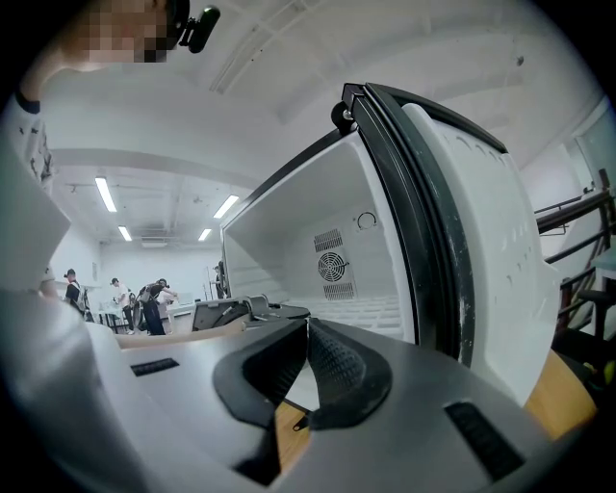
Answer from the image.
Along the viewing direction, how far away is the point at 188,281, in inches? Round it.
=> 141 inches.
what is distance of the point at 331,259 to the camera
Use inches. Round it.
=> 15 inches.
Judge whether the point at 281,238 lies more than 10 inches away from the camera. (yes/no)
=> Yes.
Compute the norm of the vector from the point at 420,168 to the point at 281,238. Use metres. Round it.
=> 0.43 metres.
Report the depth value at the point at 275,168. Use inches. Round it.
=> 69 inches.
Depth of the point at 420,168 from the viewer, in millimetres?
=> 75 millimetres.
